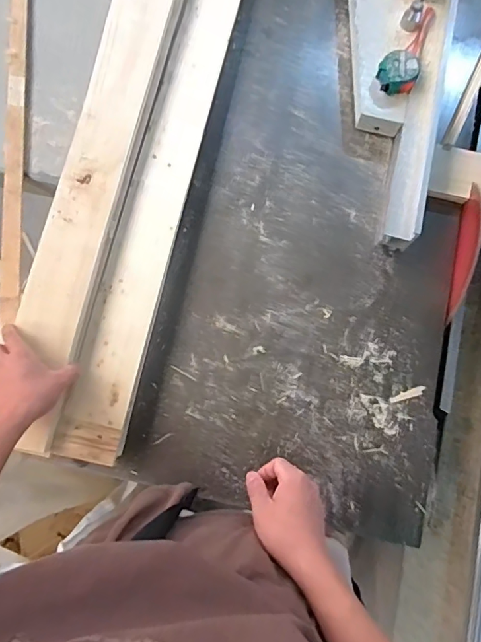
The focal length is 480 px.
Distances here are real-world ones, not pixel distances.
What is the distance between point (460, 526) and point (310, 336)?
0.46 meters

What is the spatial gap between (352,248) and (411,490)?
15.54 inches

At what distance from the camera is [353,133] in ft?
2.77

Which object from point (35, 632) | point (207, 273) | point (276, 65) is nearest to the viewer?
point (35, 632)

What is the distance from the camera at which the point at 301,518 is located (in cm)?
50.6

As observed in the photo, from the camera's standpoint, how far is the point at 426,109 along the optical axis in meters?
0.79

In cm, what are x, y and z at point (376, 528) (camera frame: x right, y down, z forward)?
(20.5, 31.2, 70.7)

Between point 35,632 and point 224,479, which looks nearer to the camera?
point 35,632

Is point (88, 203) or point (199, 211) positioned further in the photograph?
point (199, 211)

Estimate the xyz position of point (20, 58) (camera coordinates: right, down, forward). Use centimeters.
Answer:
(-36.8, -44.0, 81.2)

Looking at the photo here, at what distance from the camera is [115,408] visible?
67.6cm

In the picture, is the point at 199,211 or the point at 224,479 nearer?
the point at 224,479

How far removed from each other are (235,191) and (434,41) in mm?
435

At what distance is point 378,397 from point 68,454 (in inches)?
18.41

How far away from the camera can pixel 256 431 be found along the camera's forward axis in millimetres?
724

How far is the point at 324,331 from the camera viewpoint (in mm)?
769

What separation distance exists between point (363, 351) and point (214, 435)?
0.27 metres

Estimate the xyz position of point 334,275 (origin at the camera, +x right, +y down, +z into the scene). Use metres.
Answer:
(0.156, -0.076, 0.787)

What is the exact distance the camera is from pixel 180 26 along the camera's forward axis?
822mm

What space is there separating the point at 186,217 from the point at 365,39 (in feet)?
1.42

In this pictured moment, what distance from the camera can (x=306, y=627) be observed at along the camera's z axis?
15.56 inches

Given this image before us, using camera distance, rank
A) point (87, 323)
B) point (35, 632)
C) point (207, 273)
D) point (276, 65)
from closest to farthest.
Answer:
point (35, 632) → point (87, 323) → point (207, 273) → point (276, 65)

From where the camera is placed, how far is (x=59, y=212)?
70.1 cm
